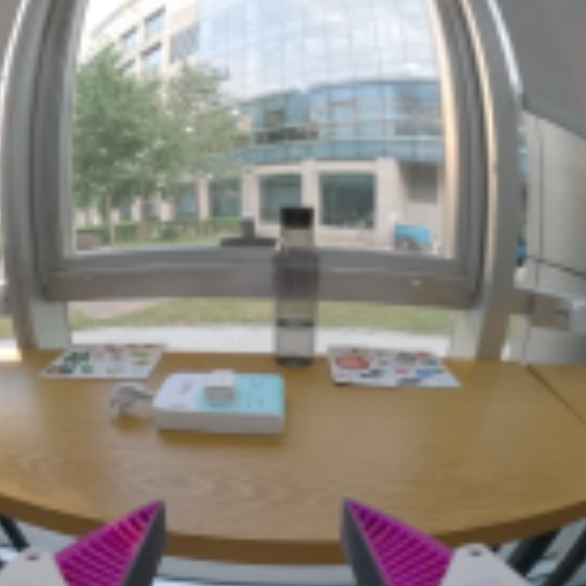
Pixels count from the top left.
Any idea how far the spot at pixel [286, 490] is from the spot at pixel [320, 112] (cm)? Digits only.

66.5

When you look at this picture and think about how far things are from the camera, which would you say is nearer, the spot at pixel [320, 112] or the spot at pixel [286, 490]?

spot at pixel [286, 490]

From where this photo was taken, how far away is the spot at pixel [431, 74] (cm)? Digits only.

65.4

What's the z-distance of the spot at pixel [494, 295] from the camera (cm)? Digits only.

63.7

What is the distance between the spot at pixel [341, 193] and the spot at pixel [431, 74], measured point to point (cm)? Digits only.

36.3

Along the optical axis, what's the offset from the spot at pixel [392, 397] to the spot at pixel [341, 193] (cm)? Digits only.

20.9

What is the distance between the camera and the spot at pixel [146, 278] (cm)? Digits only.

67.7

